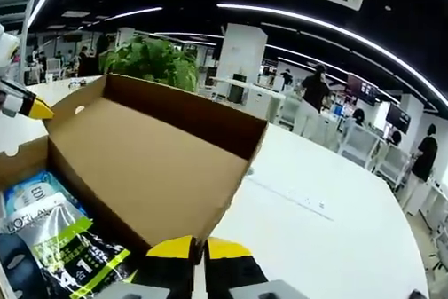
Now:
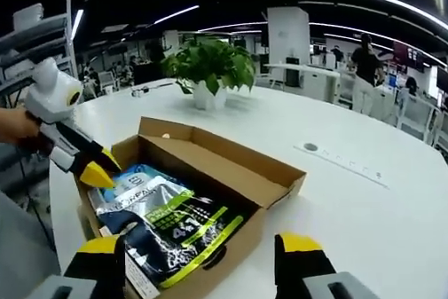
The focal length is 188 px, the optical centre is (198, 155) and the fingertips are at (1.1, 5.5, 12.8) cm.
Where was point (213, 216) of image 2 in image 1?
[111, 261]
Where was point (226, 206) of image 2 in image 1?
[128, 249]
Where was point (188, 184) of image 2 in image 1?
[87, 210]
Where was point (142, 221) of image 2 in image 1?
[30, 254]
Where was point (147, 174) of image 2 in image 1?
[51, 186]
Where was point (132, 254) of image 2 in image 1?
[18, 298]
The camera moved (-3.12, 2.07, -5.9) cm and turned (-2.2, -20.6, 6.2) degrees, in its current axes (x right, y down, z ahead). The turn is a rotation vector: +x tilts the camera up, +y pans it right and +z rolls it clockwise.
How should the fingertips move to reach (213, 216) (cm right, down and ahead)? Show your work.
Same point in image 1: (111, 261)
Lens distortion: too large to triangulate
Depth by eye: about 20.7 cm
Right of the camera: about 1.7 cm
Down from the camera: about 7.0 cm
Offset = (right, down, depth) - fingertips = (1.7, 7.0, 20.7) - (1.1, 5.5, 12.8) = (0.6, 1.5, 7.9) cm
Between the fingers? no
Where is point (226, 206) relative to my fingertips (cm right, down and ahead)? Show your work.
Same point in image 1: (128, 249)
Lens distortion: too large to triangulate
Depth by eye: about 21.7 cm
Right of the camera: about 3.3 cm
Down from the camera: about 6.1 cm
Offset = (right, down, depth) - fingertips = (3.3, 6.1, 21.7) - (1.1, 5.5, 12.8) = (2.2, 0.6, 8.9) cm
Between the fingers? no
